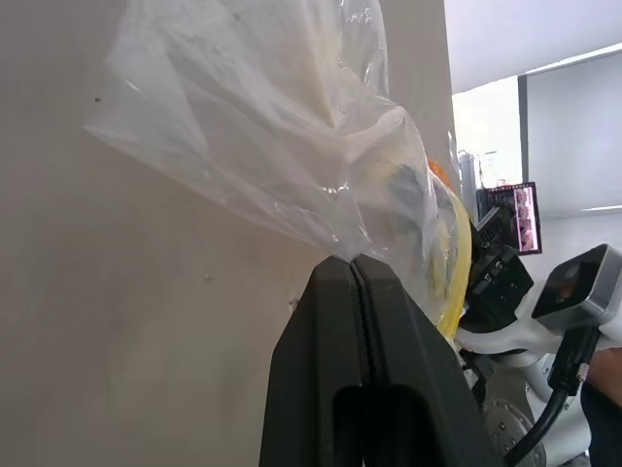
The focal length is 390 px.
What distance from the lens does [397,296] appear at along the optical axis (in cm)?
7.3

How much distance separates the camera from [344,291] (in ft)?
0.242

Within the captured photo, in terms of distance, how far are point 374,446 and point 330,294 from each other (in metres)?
0.027

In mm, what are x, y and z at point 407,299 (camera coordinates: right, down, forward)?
(18, 12, 73)

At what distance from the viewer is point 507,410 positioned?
0.849ft

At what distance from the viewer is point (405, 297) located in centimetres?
7.3

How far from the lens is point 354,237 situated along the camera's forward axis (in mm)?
99

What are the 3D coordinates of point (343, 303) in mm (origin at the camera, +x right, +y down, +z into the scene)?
(6, 12, 71)

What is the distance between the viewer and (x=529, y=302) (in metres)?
0.222

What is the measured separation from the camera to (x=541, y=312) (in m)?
0.207

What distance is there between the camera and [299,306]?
74mm

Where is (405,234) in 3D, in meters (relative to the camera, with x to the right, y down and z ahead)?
(0.027, -0.001, 0.113)

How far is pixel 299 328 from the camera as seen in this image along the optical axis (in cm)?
6.9
